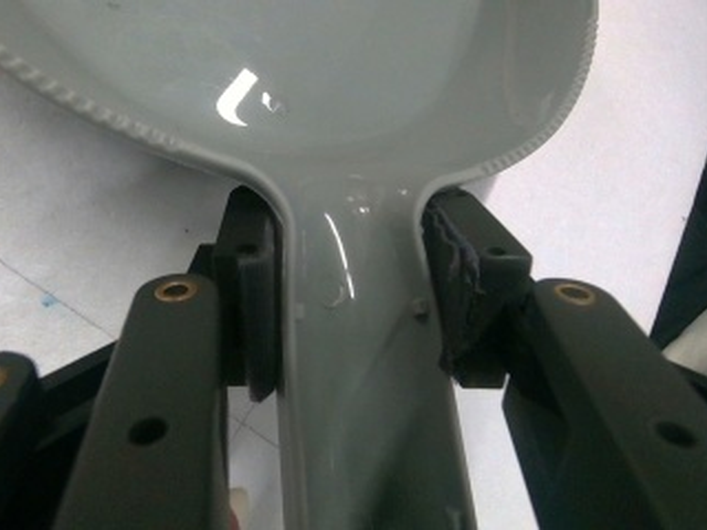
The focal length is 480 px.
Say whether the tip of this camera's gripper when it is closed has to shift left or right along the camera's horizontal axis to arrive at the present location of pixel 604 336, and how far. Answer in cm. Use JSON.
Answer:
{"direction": "right", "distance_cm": 3.9}

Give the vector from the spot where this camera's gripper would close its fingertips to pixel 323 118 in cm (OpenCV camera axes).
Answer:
(-0.4, -3.1, 0.8)

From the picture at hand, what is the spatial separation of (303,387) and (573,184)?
0.435 ft

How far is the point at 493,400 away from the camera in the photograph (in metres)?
0.142

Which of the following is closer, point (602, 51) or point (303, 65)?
point (303, 65)

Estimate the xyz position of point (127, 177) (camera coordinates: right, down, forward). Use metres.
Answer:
(-0.054, -0.021, 0.110)

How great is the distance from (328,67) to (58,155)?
6.7cm

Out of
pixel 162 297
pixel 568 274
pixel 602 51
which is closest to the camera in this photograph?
pixel 162 297

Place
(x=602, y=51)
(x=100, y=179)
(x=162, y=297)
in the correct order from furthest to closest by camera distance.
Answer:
(x=602, y=51), (x=100, y=179), (x=162, y=297)

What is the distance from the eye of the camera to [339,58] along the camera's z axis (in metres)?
0.122

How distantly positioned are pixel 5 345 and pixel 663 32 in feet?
0.865

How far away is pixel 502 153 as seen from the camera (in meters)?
0.105

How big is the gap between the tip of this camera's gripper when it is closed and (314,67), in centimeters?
4.6

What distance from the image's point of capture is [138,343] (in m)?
0.063

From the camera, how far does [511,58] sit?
13.4cm

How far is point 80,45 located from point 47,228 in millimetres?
39

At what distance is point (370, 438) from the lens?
0.263ft

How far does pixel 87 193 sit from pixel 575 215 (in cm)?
15.1

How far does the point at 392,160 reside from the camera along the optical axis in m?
0.110

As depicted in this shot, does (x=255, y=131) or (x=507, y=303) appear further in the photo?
(x=255, y=131)

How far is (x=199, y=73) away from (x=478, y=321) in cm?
7.9

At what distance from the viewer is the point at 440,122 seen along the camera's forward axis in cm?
12.5

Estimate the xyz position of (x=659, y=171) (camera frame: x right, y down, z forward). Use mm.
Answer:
(118, -36, 194)

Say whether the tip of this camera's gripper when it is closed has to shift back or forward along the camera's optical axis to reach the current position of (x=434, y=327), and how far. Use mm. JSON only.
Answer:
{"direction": "back", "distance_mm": 18}

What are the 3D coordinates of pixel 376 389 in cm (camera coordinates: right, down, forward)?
(0.4, 2.2, 8.3)

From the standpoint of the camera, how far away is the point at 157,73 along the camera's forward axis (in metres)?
0.100

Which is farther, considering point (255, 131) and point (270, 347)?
point (255, 131)
